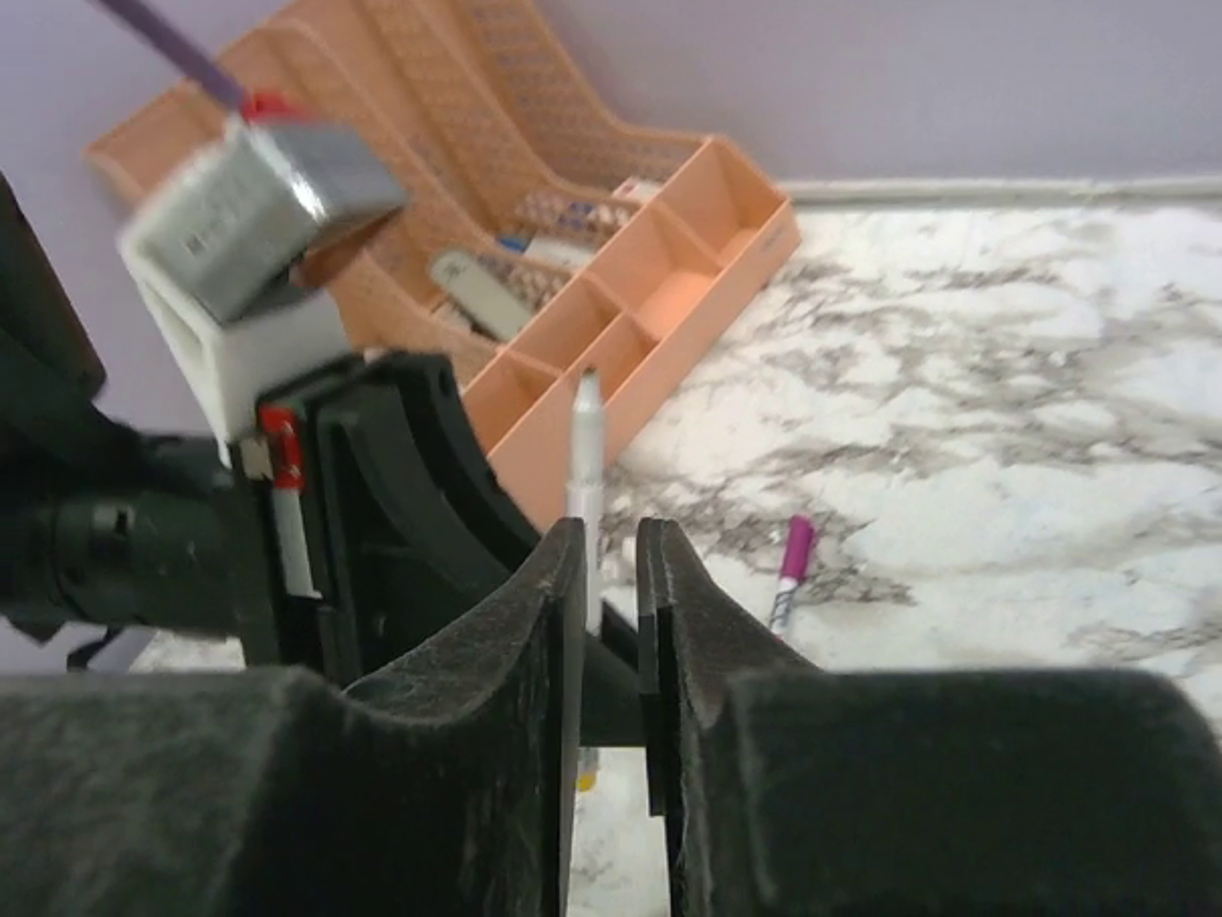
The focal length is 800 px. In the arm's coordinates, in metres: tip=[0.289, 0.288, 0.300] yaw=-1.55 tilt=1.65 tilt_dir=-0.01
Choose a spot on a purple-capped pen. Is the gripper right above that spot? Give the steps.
Purple-capped pen: pixel (800, 538)
Going straight down, the gripper lands at: (864, 902)
Error right in the picture ~ 0.003 m
Error up in the picture ~ 0.184 m
Picture right, in the arm's axes = (cos(yaw), sin(yaw)) = (cos(-1.55), sin(-1.55)) = (0.021, -1.000)
Picture up, in the arm's axes = (-sin(yaw), cos(yaw)) = (1.000, 0.021)
Move = error right * picture right + error up * picture up = 0.003 * (0.021, -1.000) + 0.184 * (1.000, 0.021) = (0.184, 0.001) m
Target = tip + move = (0.289, 0.288) + (0.184, 0.001) = (0.473, 0.289) m
Length of the move = sqrt(0.184**2 + 0.001**2) = 0.184 m
Lined up (within 0.02 m)? 0.184 >= 0.02, so no
